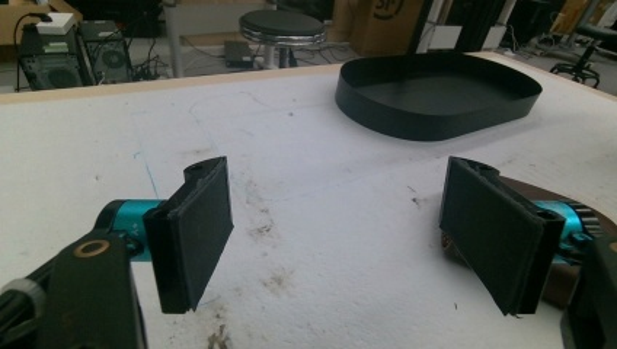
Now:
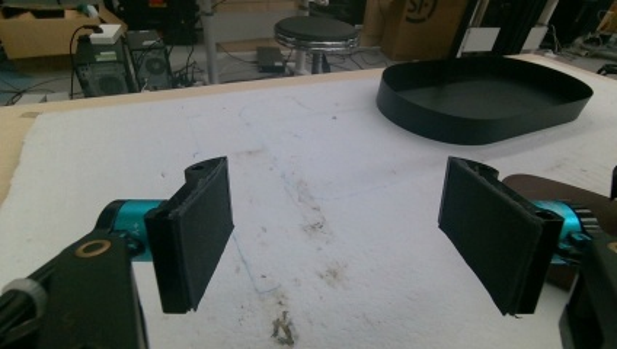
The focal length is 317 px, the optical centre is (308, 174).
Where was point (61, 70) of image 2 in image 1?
[6, 62]
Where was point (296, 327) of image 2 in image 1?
[233, 342]
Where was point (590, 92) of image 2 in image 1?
[539, 89]
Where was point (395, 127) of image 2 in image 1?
[352, 123]
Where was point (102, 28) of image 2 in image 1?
[51, 16]
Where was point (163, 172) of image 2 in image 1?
[98, 174]
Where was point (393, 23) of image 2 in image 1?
[362, 20]
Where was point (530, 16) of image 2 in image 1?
[489, 16]
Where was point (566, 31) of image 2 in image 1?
[523, 31]
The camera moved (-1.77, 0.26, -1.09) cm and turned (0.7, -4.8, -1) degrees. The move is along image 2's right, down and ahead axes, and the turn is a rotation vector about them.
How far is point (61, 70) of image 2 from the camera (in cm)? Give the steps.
Match in image 1: (6, 62)
Lens distortion: small
With the camera's turn undone = (6, 62) rotated by (-0.7, 4.8, 1) degrees = (56, 69)
Shift in x = 56 - 61 = -5 px, too small to triangulate
Depth by eye: about 199.9 cm
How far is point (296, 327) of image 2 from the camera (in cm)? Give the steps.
Match in image 1: (233, 342)
Lens distortion: small
With the camera's turn undone = (233, 342) rotated by (-0.7, 4.8, 1) degrees = (257, 343)
Shift in x = 257 - 296 = -39 px
Pixels from centre = 257 - 308 = -51 px
Depth = (focal length * move right - pixels from centre * move ahead) / shift = (317 * (-1.77) - (-51) * (-1.09)) / (-39) = (-561.09 - 55.59) / (-39) = -616.68 / (-39) = 15.8 cm
